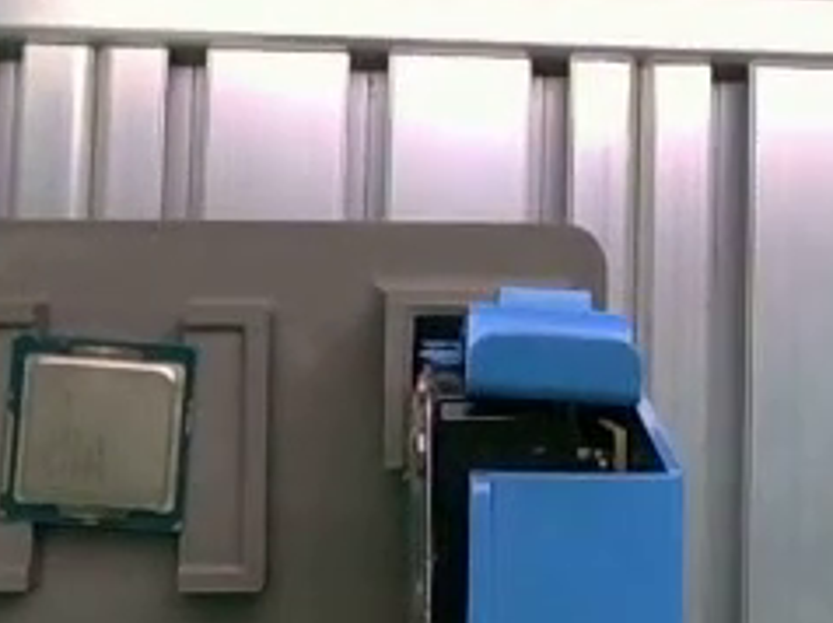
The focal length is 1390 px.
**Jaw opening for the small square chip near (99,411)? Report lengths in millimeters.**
35 mm

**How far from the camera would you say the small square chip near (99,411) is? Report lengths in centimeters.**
27.5 cm

